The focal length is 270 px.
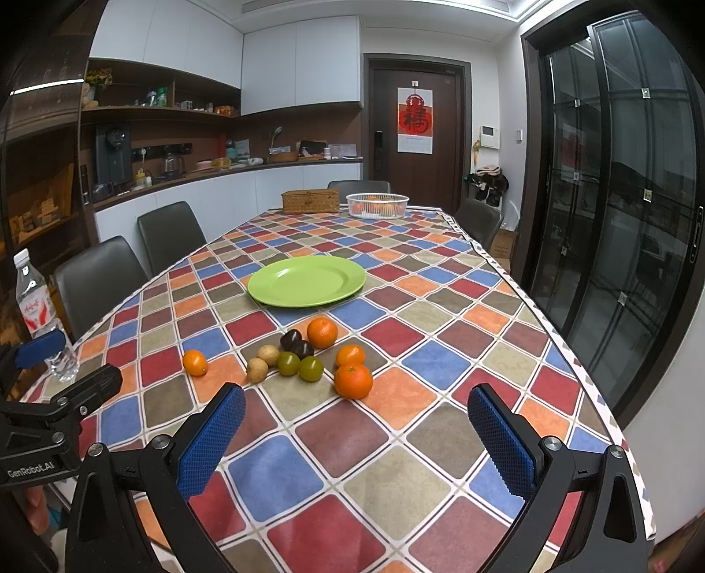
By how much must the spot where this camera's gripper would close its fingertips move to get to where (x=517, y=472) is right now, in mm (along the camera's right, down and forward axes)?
(48, 15, -69)

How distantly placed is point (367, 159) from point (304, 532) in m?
2.536

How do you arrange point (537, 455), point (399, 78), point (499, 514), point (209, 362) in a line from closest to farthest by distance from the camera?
point (537, 455), point (499, 514), point (209, 362), point (399, 78)

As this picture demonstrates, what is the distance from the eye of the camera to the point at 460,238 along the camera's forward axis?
795mm

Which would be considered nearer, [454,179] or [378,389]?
[378,389]

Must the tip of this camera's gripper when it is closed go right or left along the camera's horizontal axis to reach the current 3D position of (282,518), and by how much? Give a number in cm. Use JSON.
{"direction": "left", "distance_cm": 5.9}

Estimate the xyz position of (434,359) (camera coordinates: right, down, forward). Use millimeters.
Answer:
(98, 70, 328)

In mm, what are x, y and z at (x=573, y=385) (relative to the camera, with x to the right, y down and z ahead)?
(286, 108, 263)

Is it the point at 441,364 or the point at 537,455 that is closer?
the point at 537,455

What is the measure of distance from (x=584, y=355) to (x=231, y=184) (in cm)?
253.5

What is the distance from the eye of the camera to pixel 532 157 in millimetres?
1449

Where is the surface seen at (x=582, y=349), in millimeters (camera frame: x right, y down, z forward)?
(1302, 264, 1152)

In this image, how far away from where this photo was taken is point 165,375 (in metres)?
0.288

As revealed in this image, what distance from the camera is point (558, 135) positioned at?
3.947 feet

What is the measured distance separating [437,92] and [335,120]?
3.414 feet

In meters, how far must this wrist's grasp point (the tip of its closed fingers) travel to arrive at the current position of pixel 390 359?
0.208

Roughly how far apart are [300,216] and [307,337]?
886 mm

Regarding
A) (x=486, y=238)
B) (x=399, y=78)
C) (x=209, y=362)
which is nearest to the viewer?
(x=209, y=362)

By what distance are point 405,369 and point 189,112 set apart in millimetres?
2127

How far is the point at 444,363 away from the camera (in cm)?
32.1

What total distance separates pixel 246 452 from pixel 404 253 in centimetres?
57.5

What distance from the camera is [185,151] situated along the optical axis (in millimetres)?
1553

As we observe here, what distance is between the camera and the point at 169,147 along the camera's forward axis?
1.369m

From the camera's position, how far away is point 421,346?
1.156 feet

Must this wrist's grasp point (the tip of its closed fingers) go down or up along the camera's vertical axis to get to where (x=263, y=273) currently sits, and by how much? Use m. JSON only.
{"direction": "up", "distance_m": 0.097}

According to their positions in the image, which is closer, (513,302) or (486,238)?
(513,302)

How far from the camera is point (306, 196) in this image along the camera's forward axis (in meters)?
1.120
